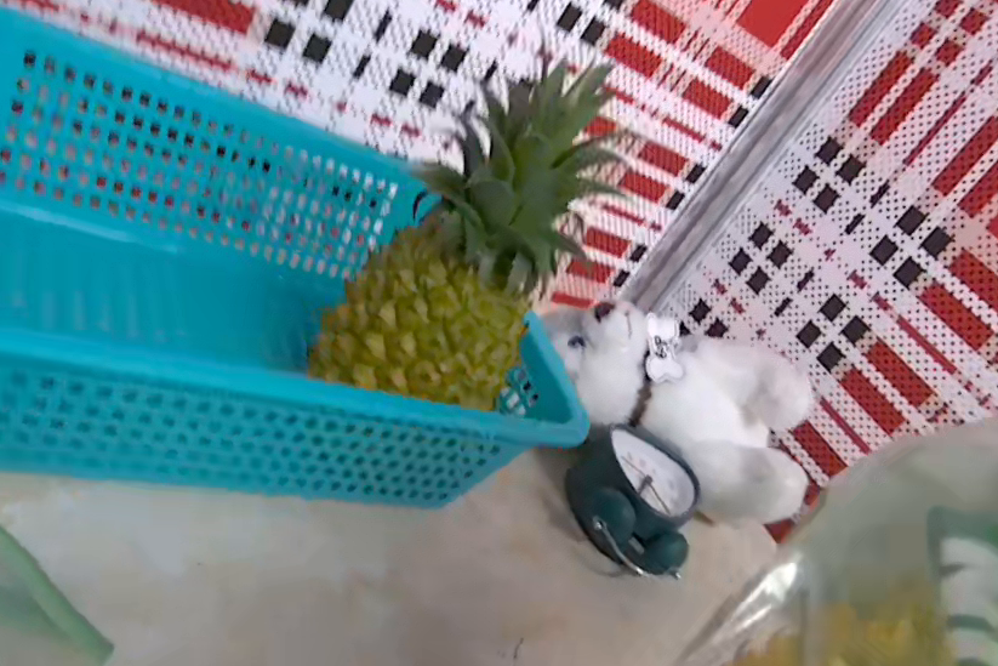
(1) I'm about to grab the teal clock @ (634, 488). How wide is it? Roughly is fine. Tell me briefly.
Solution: 87 millimeters, roughly.
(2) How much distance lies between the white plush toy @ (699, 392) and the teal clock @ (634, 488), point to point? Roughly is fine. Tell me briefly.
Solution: ~99 millimeters
